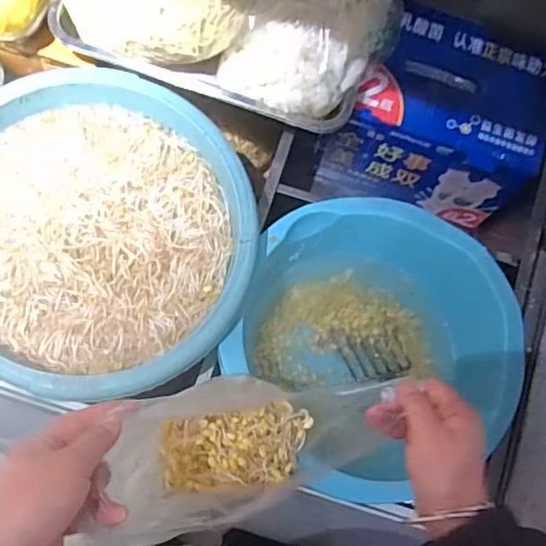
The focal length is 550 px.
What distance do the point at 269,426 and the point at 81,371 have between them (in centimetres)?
22.8

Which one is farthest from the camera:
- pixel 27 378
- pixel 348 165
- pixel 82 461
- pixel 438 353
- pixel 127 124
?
pixel 348 165

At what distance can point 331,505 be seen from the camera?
1.892 ft

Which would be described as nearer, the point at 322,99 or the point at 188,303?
the point at 188,303

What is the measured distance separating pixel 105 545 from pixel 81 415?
0.310ft

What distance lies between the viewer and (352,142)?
0.87 m

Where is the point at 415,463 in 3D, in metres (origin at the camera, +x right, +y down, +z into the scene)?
(0.107, 0.143, 0.400)

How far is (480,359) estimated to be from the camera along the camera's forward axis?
2.428 feet

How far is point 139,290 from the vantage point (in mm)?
650

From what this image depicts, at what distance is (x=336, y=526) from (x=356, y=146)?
0.56 meters

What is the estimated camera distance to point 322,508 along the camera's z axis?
0.58 meters

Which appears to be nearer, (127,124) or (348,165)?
(127,124)

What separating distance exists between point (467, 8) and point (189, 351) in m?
0.63

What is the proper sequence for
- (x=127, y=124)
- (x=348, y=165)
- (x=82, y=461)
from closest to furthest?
(x=82, y=461) < (x=127, y=124) < (x=348, y=165)

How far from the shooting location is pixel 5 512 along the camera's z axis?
30.3 centimetres

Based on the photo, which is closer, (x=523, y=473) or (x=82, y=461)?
(x=82, y=461)

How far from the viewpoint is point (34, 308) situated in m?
0.63

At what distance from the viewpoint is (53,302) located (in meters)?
0.64

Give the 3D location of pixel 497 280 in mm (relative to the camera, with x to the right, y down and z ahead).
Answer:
(288, 14, 729)

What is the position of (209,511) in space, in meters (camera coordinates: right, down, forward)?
(-0.052, 0.197, 0.430)

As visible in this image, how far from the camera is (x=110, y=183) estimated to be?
2.249ft

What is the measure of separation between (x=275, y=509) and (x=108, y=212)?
0.40 m

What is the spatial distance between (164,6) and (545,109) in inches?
21.44
